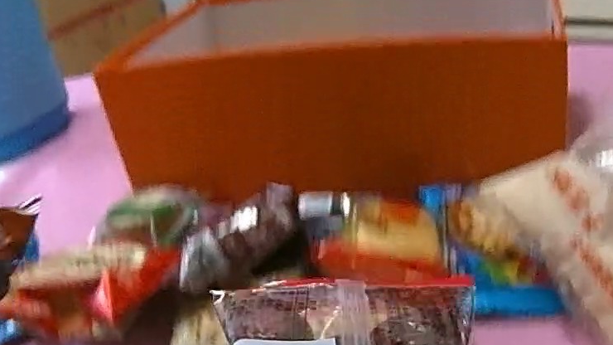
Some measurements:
Which one could be packed into the other's tight-fitting case, the dark chocolate-coloured wrapper or the orange box at [343, 94]?
Options: the dark chocolate-coloured wrapper | the orange box
the dark chocolate-coloured wrapper
If the image is given a quarter turn clockwise, would the dark chocolate-coloured wrapper end up below or above the red-and-orange biscuit packet at [87, 293]?
Options: below | above
below
From the camera's view, would pushing the dark chocolate-coloured wrapper on its right side make it slide toward the red-and-orange biscuit packet at [87, 293]?
Options: yes | no
yes
With y measured downward from the top of the image, whose center has the higher y number, the dark chocolate-coloured wrapper or the red-and-orange biscuit packet at [87, 293]?
Options: the red-and-orange biscuit packet | the dark chocolate-coloured wrapper
the red-and-orange biscuit packet
Standing equally far from each, which of the orange box at [343, 94] or the dark chocolate-coloured wrapper would call for the longer focal length to fill the shot?
Options: the orange box | the dark chocolate-coloured wrapper
the dark chocolate-coloured wrapper
